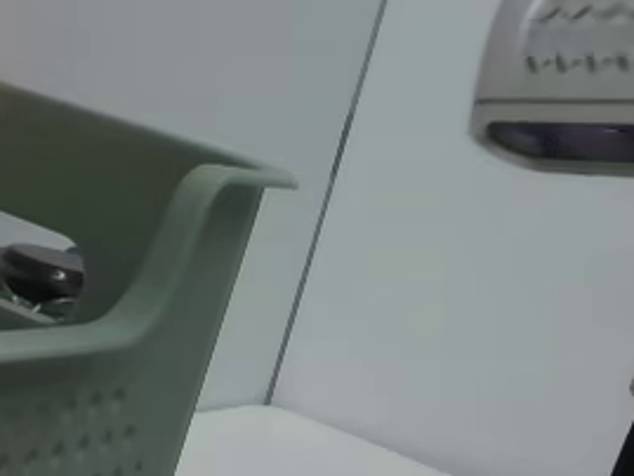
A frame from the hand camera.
Input: Where along the depth axis is point (x=451, y=229), counting from the camera? A rough figure will do. Reply in plain English.
Output: Point (x=451, y=229) has a depth from the camera of 91 centimeters.
Input: depth from camera for point (x=175, y=276)
A rough figure will do. Reply in plain English.
Output: The distance from the camera to point (x=175, y=276) comes out to 30 centimeters.
Input: Point (x=609, y=206) is less than 200 centimeters from camera, true? Yes or no?
Output: Yes.
Input: Give the range difference of point (x=578, y=225) relative to point (x=128, y=161). A rough figure will do. Reply in plain English.
Output: Behind point (x=128, y=161), at a greater camera distance, sits point (x=578, y=225), by 49 centimeters.
